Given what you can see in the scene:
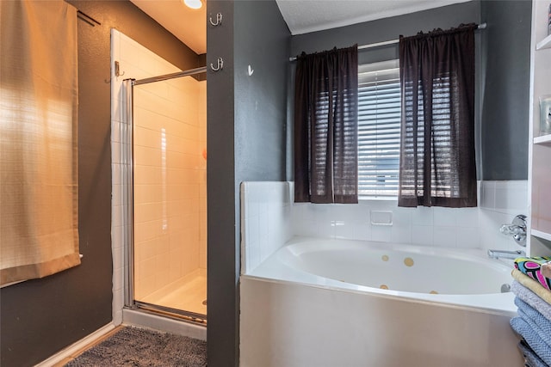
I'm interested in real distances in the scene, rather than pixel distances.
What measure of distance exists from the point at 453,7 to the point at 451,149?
1069 mm

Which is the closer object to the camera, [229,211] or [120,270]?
[229,211]

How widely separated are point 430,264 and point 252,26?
6.48 feet

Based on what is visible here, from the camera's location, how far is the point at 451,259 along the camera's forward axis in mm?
1595

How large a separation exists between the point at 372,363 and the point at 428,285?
0.92 meters

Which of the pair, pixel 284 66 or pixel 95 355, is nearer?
pixel 95 355

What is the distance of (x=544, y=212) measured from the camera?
0.84m

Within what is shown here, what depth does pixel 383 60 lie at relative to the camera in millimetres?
1871

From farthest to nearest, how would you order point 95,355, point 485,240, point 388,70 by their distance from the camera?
1. point 388,70
2. point 485,240
3. point 95,355

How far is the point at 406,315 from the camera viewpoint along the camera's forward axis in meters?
0.97

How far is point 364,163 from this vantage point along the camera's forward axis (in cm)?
194

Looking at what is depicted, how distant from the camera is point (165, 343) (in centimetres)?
149

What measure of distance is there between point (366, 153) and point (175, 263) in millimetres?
2042

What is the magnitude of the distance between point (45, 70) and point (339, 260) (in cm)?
221

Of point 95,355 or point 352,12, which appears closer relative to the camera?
point 95,355

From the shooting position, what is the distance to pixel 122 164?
176 centimetres

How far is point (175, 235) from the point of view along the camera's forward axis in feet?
7.48

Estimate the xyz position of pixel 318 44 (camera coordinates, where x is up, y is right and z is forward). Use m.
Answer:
(1.22, 0.38, 2.03)

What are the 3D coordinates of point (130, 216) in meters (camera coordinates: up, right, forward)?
(-0.25, -1.12, 1.80)

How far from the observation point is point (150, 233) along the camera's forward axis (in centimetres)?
200

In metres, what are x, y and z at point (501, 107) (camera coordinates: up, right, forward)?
(0.47, 1.38, 1.42)

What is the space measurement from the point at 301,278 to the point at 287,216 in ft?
2.61

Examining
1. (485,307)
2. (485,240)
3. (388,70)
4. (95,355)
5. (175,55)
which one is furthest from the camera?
(175,55)
